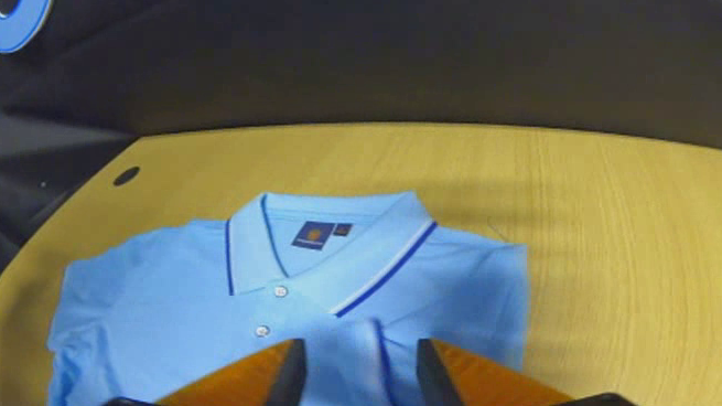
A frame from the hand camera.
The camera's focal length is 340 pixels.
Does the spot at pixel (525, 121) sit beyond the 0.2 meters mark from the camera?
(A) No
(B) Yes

B

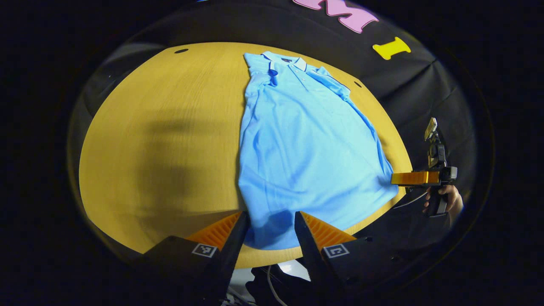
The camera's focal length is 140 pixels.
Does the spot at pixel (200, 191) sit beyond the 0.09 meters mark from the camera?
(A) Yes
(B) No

A

